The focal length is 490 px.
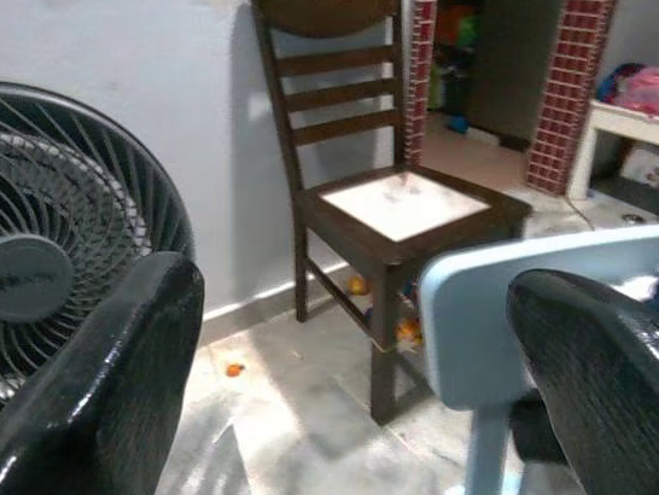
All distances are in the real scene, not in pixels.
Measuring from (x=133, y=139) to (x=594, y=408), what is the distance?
408 millimetres

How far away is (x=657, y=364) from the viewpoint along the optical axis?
6.5 centimetres

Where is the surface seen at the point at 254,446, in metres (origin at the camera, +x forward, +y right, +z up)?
(1.095, -0.171, -0.449)

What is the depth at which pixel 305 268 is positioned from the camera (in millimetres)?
1324

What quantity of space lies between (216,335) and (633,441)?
1.37 meters

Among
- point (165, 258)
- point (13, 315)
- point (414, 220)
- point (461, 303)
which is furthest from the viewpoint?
point (414, 220)

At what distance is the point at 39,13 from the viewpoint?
2.834 ft

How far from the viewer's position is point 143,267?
8.7cm

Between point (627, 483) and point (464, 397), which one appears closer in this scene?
point (627, 483)

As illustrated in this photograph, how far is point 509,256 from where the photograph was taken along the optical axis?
531 mm

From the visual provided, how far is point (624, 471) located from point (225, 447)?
1.14 m

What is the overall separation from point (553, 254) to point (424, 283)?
148 millimetres

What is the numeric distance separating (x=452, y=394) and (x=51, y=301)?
0.43 meters

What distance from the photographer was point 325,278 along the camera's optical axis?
1.23 metres

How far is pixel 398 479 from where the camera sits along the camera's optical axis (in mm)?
1016

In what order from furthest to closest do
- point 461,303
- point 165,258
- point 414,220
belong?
point 414,220
point 461,303
point 165,258

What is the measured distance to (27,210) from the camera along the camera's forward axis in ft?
1.25

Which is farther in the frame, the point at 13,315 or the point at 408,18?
the point at 408,18

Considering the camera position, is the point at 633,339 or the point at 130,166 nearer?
the point at 633,339

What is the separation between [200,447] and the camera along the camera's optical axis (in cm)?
109.2

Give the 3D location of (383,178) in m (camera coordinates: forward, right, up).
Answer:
(1.259, 0.137, 0.178)

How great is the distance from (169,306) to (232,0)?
1111 mm

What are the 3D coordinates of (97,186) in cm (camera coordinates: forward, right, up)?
(40.6, -19.4, 5.1)
